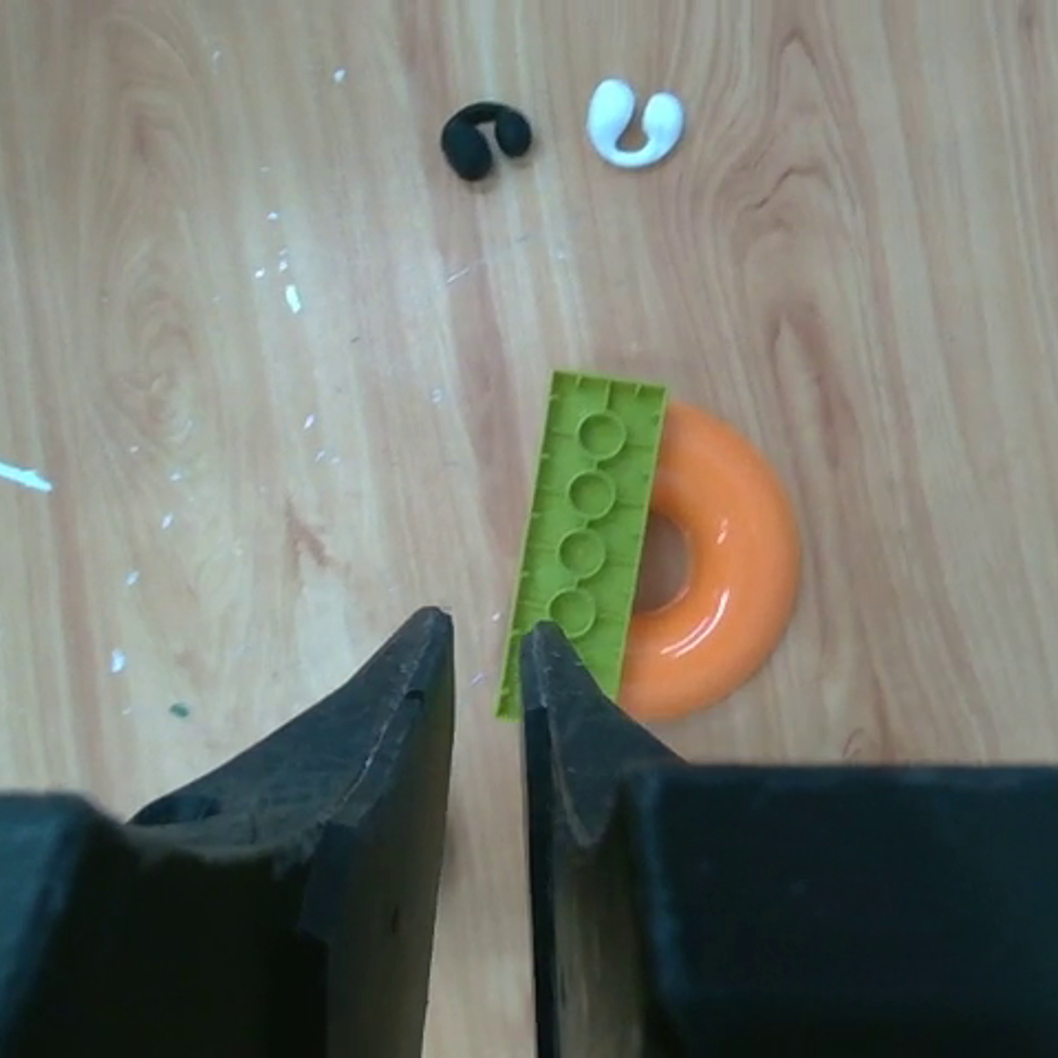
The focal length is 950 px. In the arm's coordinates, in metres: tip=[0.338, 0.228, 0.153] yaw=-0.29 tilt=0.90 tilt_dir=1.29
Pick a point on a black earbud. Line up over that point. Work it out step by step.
Black earbud: at (463, 142)
Spot straight below the gripper: (512, 596)
Offset right in the picture ≈ -0.014 m
Offset up in the picture ≈ 0.134 m
Picture right, in the arm's axes = (cos(yaw), sin(yaw)) = (cos(-0.29), sin(-0.29)) = (0.958, -0.286)
Picture up, in the arm's axes = (-sin(yaw), cos(yaw)) = (0.286, 0.958)
Move = offset right * picture right + offset up * picture up = -0.014 * (0.958, -0.286) + 0.134 * (0.286, 0.958) = (0.025, 0.132) m
Goal = tip + move = (0.338, 0.228) + (0.025, 0.132) = (0.363, 0.360) m
Length of the move = sqrt(0.025^2 + 0.132^2) = 0.134 m
Lined up to begin with (within 0.02 m)? 0.134 >= 0.02, so no
